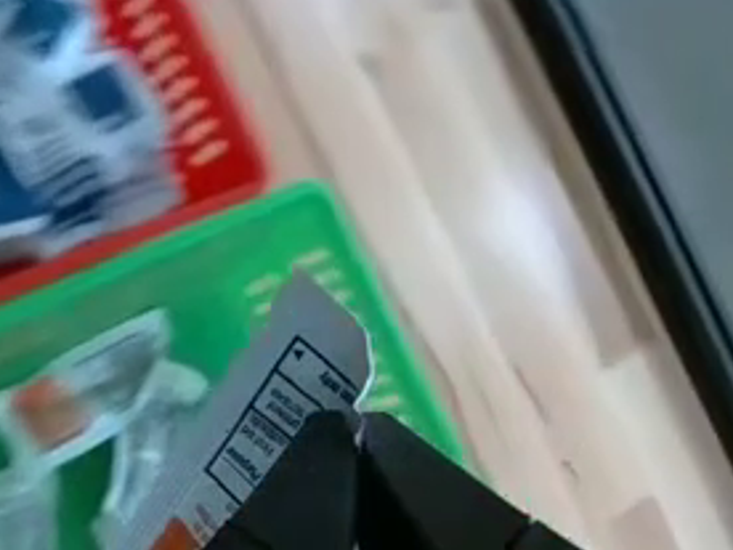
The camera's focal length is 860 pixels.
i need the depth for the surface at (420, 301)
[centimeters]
34 cm or so.

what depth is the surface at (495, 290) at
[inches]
14 in.

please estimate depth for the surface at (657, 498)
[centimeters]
38 cm or so.

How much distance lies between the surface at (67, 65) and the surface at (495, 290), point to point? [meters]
Straight line: 0.20 m.

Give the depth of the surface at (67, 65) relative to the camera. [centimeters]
The depth is 23 cm.

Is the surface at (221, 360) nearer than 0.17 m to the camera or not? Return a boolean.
False

